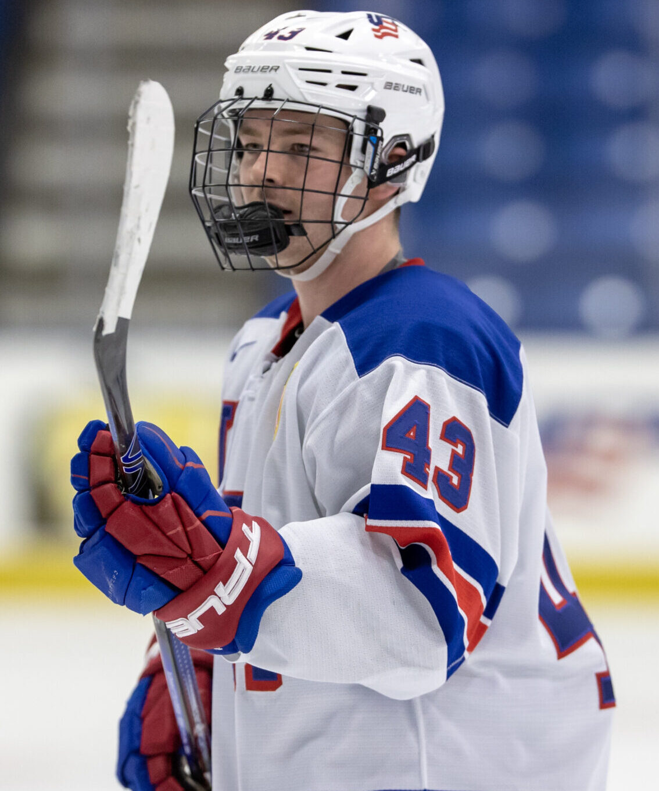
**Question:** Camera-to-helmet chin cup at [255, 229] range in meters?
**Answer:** about 1.84 meters

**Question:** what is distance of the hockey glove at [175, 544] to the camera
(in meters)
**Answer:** about 1.48 meters

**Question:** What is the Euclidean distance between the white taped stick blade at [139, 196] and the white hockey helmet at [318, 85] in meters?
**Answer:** about 0.45 meters

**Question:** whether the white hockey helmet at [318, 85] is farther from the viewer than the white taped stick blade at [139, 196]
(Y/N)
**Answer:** Y

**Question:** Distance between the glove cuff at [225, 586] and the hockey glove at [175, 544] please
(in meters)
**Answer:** about 0.06 meters

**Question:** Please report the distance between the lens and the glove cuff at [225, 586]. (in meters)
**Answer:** about 1.50 meters

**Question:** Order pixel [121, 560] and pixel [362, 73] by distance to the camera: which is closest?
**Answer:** pixel [121, 560]

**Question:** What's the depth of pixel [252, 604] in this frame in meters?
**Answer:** about 1.51 meters

